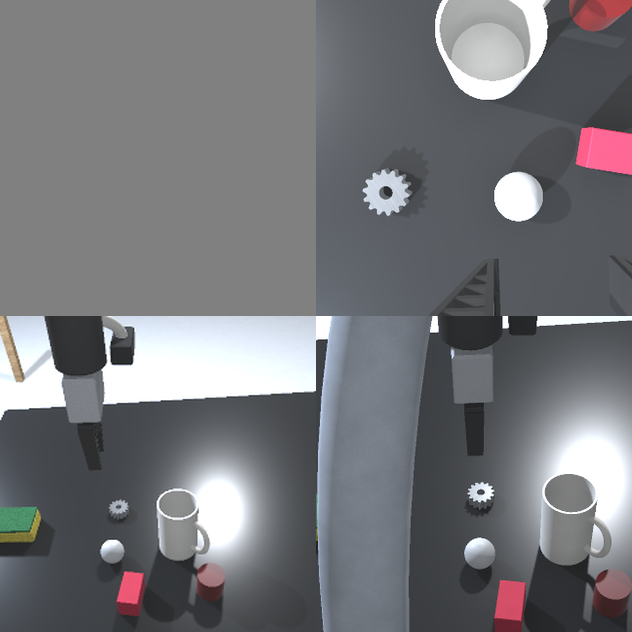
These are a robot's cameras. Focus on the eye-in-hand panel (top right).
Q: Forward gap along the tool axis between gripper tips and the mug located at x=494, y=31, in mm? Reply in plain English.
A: The mug located at x=494, y=31 lies ahead of the gripper tips, along the gripper axis, by 228 mm.
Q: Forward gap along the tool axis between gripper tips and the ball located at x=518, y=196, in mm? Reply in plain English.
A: The ball located at x=518, y=196 lies ahead of the gripper tips, along the gripper axis, by 192 mm.
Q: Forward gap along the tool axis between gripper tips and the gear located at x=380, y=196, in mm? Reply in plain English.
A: The gear located at x=380, y=196 lies ahead of the gripper tips, along the gripper axis, by 214 mm.
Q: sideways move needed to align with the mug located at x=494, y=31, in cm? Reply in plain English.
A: I need to move sideways to line up with the mug located at x=494, y=31, and the move is 2.2 cm left.
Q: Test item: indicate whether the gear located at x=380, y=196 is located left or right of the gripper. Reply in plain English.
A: The lateral correction needed for the gear located at x=380, y=196 is to the left.
